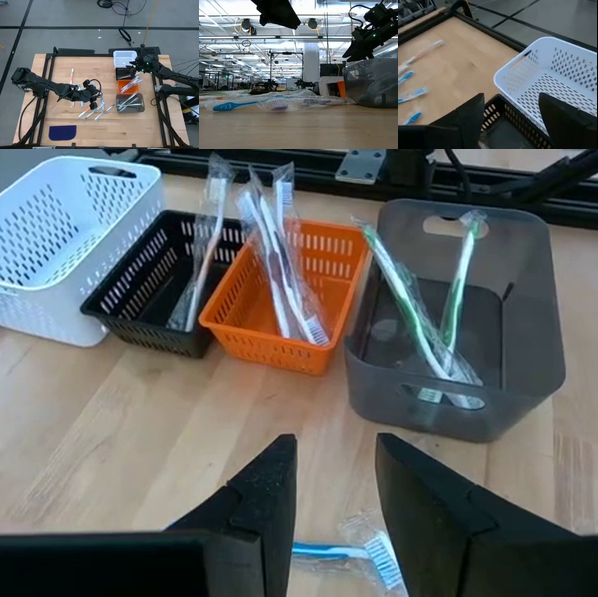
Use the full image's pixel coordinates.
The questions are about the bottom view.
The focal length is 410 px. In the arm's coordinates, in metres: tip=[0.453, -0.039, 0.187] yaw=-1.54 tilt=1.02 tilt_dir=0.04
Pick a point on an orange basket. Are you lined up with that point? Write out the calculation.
Orange basket: at (287, 297)
Spot straight below the gripper: (317, 587)
Offset right in the image ≈ -0.021 m
Offset up in the image ≈ 0.221 m
Image right, in the arm's axes = (cos(yaw), sin(yaw)) = (cos(-1.54), sin(-1.54)) = (0.031, -1.000)
Image up, in the arm's axes = (-sin(yaw), cos(yaw)) = (1.000, 0.031)
Move = offset right × image right + offset up × image up = -0.021 × (0.031, -1.000) + 0.221 × (1.000, 0.031) = (0.220, 0.028) m
Goal = tip + move = (0.453, -0.039) + (0.220, 0.028) = (0.673, -0.011) m
Length of the move = √(0.220² + 0.028²) = 0.222 m
Lined up (within 0.02 m)? 0.222 ≥ 0.02, so no
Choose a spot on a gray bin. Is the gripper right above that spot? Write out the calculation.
Gray bin: at (486, 336)
Spot straight below the gripper: (317, 587)
Offset right in the image ≈ 0.158 m
Offset up in the image ≈ 0.202 m
Image right, in the arm's axes = (cos(yaw), sin(yaw)) = (cos(-1.54), sin(-1.54)) = (0.031, -1.000)
Image up, in the arm's axes = (-sin(yaw), cos(yaw)) = (1.000, 0.031)
Move = offset right × image right + offset up × image up = 0.158 × (0.031, -1.000) + 0.202 × (1.000, 0.031) = (0.207, -0.152) m
Goal = tip + move = (0.453, -0.039) + (0.207, -0.152) = (0.660, -0.191) m
Length of the move = √(0.207² + (-0.152)²) = 0.257 m
Lined up (within 0.02 m)? 0.257 ≥ 0.02, so no
